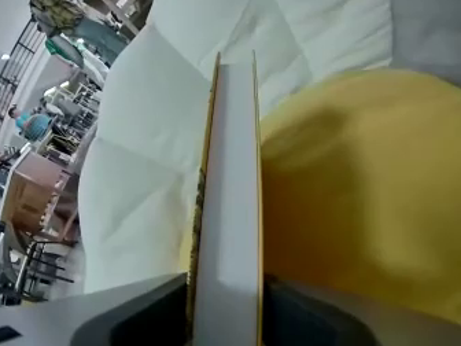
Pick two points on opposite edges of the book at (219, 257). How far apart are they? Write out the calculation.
Actual span ≈ 3.3 cm
Endpoints: (191, 256), (261, 260)
Span in pixels = √((261 − 191)² + (260 − 256)²) = 70 px
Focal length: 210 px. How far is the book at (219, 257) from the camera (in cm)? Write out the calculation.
Distance from the camera = focal length × actual span / span in pixels = 210 × 3.3 / 70 = 9.9 cm
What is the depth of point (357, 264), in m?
0.13
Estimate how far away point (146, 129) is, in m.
0.35
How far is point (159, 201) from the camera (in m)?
0.33
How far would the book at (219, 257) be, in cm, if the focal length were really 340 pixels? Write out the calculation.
Distance from the camera = focal length × actual span / span in pixels = 340 × 3.3 / 70 = 16.0 cm
